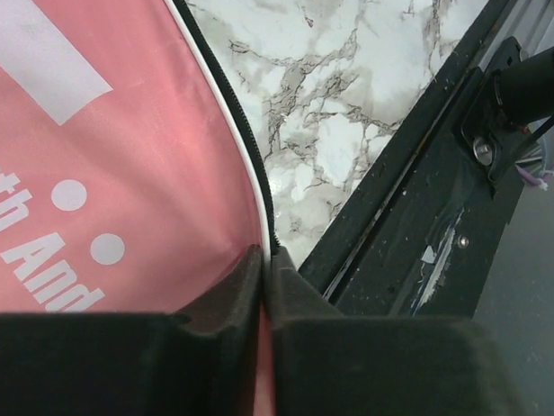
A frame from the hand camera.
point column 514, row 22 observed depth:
17.3 inches
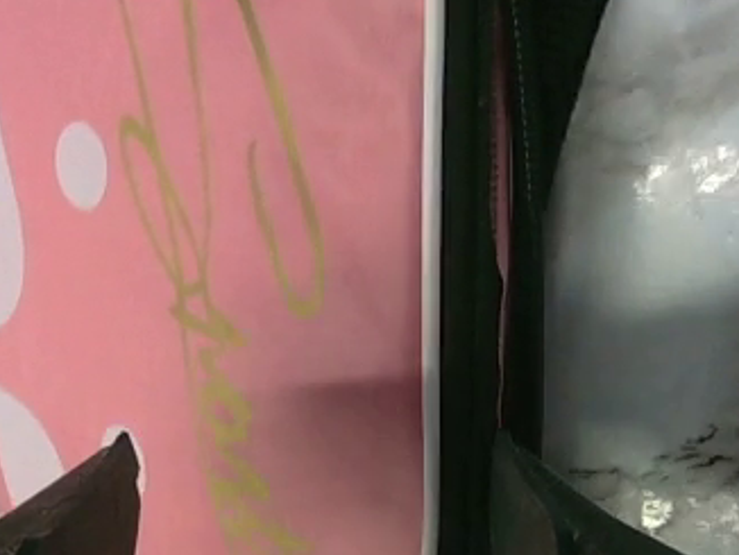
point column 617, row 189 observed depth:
5.8 inches
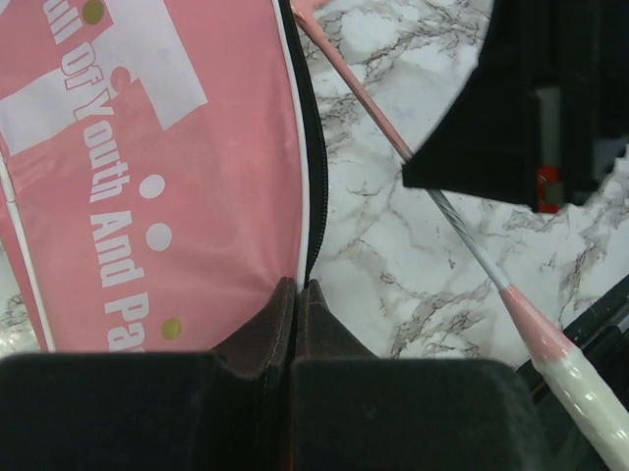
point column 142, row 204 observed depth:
5.7 inches
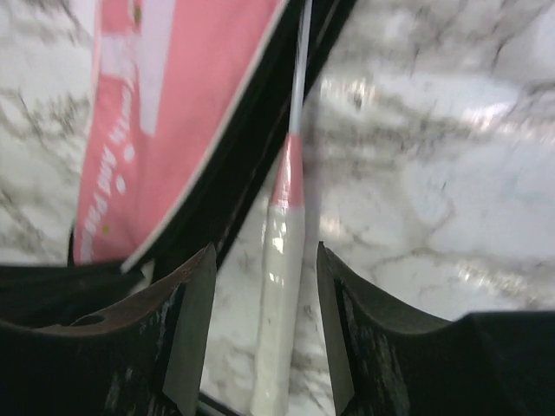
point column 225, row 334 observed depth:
11.3 inches
